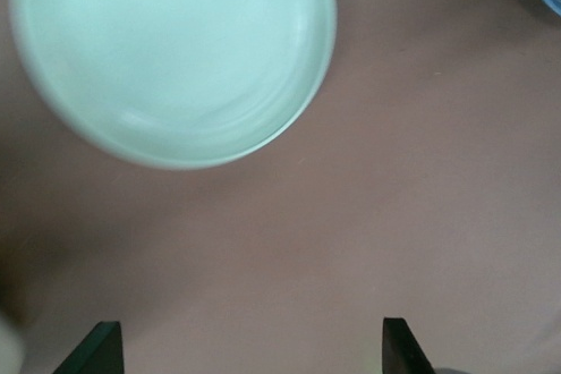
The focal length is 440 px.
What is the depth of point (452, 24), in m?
0.351
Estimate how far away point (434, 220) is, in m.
0.442
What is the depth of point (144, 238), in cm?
38.1
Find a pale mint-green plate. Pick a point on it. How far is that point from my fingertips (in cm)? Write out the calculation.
Where the fingertips would meet: at (255, 328), depth ~ 16.4 cm
Pale mint-green plate: at (172, 7), depth ~ 29.5 cm
Ahead = object depth - fingertip depth = 29.5 - 16.4 = 13.1 cm
Right of the fingertips ~ -6.4 cm
Down from the fingertips ~ -16.7 cm
Total distance = sqrt(ahead**2 + right**2 + down**2) = sqrt(13.1**2 + (-6.4)**2 + (-16.7)**2) = 22.2 cm
